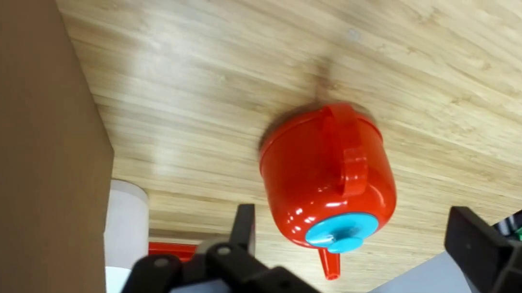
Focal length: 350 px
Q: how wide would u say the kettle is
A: roughly 9.8 centimetres
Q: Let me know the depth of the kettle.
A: Maybe 24.7 centimetres.
